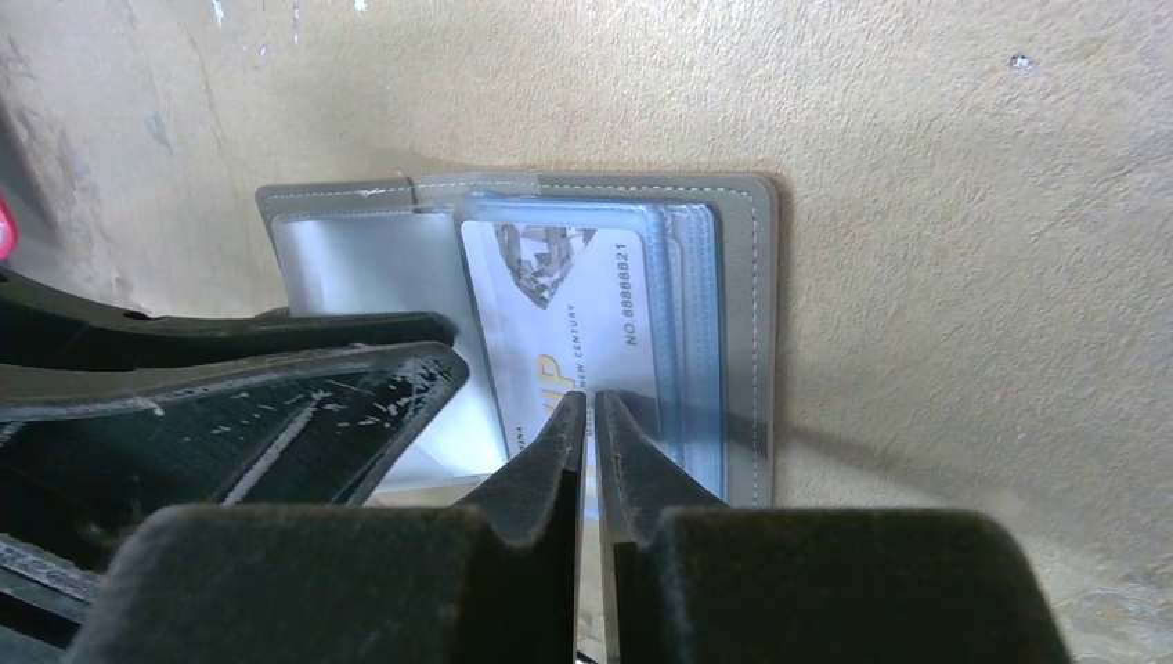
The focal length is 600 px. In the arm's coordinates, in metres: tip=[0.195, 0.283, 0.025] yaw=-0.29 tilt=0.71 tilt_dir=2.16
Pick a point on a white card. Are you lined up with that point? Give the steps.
White card: at (559, 280)
Spot straight below the gripper: (627, 373)
Error right in the image: about -0.011 m
Error up in the image: about 0.029 m
Image right, in the arm's axes = (cos(yaw), sin(yaw)) = (cos(-0.29), sin(-0.29)) = (0.958, -0.286)
Image up, in the arm's axes = (-sin(yaw), cos(yaw)) = (0.286, 0.958)
Move = error right * image right + error up * image up = -0.011 * (0.958, -0.286) + 0.029 * (0.286, 0.958) = (-0.002, 0.031) m
New position = tip + move = (0.195, 0.283) + (-0.002, 0.031) = (0.193, 0.314) m
Distance to move = sqrt((-0.002)^2 + 0.031^2) = 0.031 m
Lined up (within 0.02 m)? 0.031 >= 0.02, so no
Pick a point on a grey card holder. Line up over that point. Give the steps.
Grey card holder: at (364, 235)
Spot straight below the gripper: (627, 373)
Error right in the image: about -0.080 m
Error up in the image: about 0.029 m
Image right, in the arm's axes = (cos(yaw), sin(yaw)) = (cos(-0.29), sin(-0.29)) = (0.958, -0.286)
Image up, in the arm's axes = (-sin(yaw), cos(yaw)) = (0.286, 0.958)
Move = error right * image right + error up * image up = -0.080 * (0.958, -0.286) + 0.029 * (0.286, 0.958) = (-0.068, 0.051) m
New position = tip + move = (0.195, 0.283) + (-0.068, 0.051) = (0.127, 0.334) m
Distance to move = sqrt((-0.068)^2 + 0.051^2) = 0.085 m
Lined up before moving (within 0.02 m)? 0.085 >= 0.02, so no
